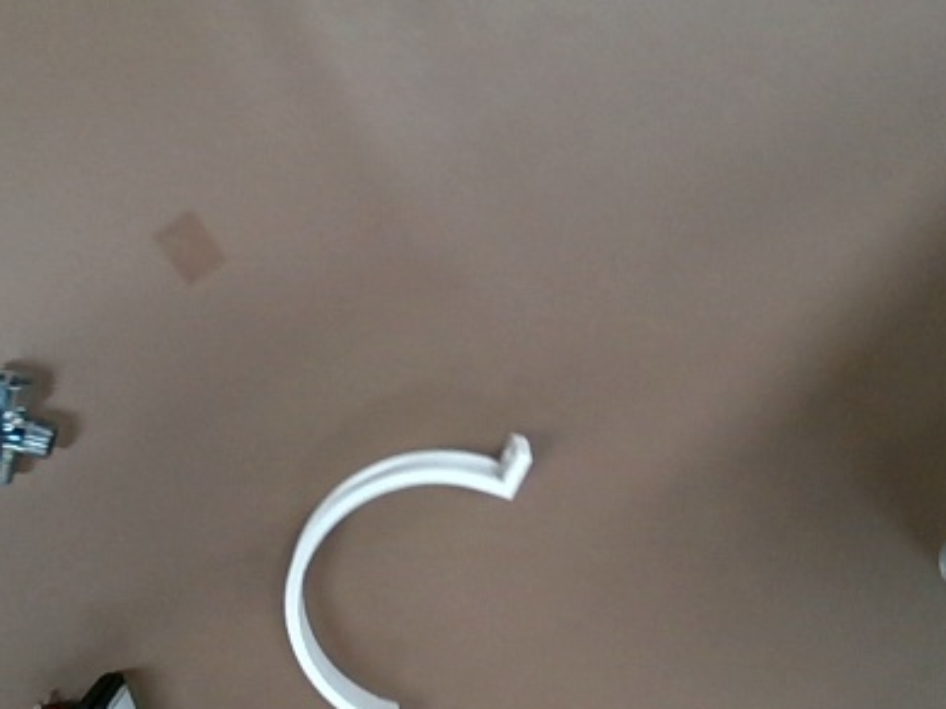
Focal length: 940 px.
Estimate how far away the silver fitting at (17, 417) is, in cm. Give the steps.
True size: about 5.0 cm
Edge pixels: (16, 469), (19, 374)
Size in pixels = sqrt((19 - 16)^2 + (469 - 374)^2) = 95 px
Depth = focal length * true size / size in pixels = 940 * 5.0 / 95 = 49.5 cm
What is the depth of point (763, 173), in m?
0.444
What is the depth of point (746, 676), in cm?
52.9
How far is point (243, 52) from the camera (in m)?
0.428
